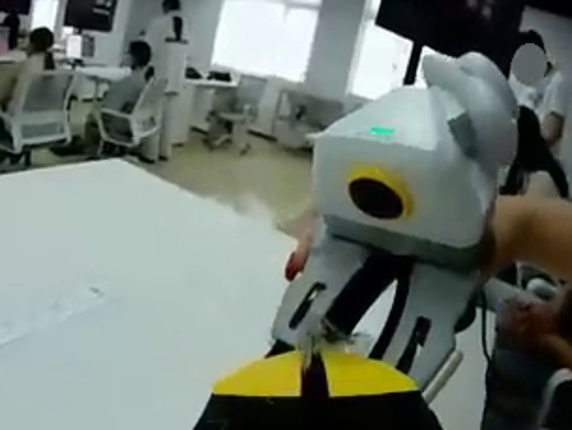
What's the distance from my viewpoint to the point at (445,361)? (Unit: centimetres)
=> 15 centimetres.
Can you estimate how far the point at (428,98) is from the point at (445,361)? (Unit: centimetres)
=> 11 centimetres.
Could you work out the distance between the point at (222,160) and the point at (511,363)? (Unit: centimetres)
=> 385 centimetres.
